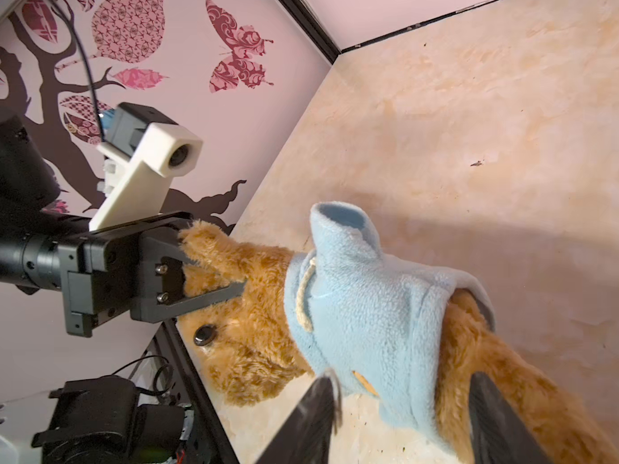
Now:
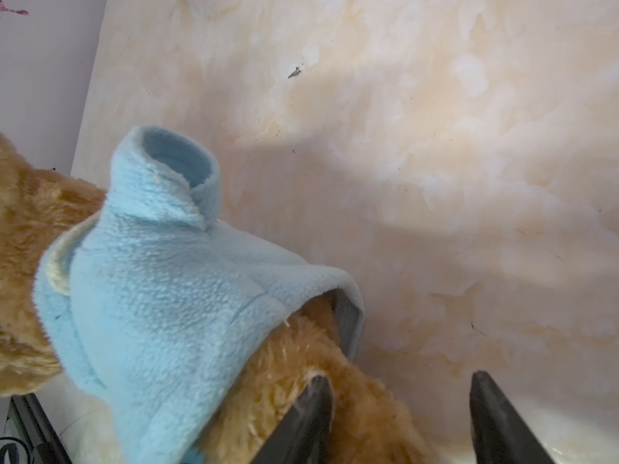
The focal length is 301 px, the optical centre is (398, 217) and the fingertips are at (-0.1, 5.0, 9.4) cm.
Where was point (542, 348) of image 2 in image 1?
out of view
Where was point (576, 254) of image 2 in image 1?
out of view
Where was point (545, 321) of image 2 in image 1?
out of view
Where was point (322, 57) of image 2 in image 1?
[501, 159]
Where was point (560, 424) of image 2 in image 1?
out of view
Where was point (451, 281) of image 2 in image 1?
[590, 315]
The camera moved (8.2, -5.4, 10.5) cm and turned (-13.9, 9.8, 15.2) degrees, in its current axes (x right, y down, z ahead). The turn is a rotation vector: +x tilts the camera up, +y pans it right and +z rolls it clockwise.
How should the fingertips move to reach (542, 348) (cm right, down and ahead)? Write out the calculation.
Match in image 1: out of view, so can't triangulate
Depth ≈ 12.5 cm
Right of the camera ≈ 6.0 cm
Down from the camera ≈ 5.1 cm
From the fingertips = (right, down, depth) - fingertips = (6.0, 5.1, 12.5) - (-0.1, 5.0, 9.4) = (6.1, 0.1, 3.1) cm
Between the fingers? no
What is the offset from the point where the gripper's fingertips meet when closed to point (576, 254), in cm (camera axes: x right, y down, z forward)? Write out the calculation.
Match in image 1: out of view, so can't triangulate
Depth ≈ 12.3 cm
Right of the camera = (x - centre x) × depth / focal length = (576 - 398) × 12.3 / 301 = 7.3 cm
Down from the camera = (y - centre y) × depth / focal length = (254 - 217) × 12.3 / 301 = 1.5 cm
From the fingertips = (right, down, depth) - fingertips = (7.3, 1.5, 12.3) - (-0.1, 5.0, 9.4) = (7.4, -3.5, 2.9) cm
Between the fingers? no
